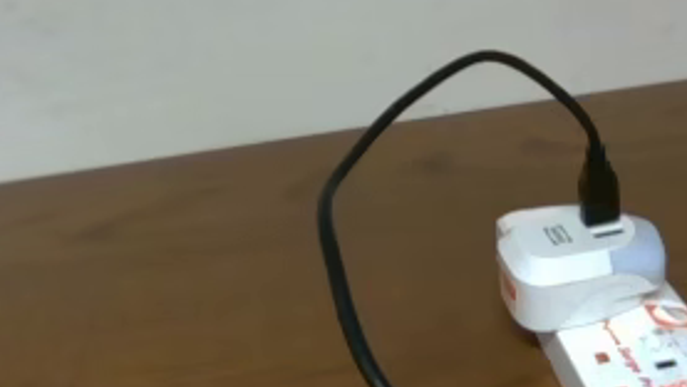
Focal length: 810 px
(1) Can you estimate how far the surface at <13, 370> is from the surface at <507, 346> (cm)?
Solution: 24.6
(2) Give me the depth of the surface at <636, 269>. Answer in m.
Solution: 0.334
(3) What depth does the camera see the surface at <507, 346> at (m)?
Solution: 0.370
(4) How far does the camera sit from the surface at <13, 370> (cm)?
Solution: 40.7
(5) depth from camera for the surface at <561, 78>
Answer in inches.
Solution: 24.7
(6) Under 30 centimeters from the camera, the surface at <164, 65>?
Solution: no
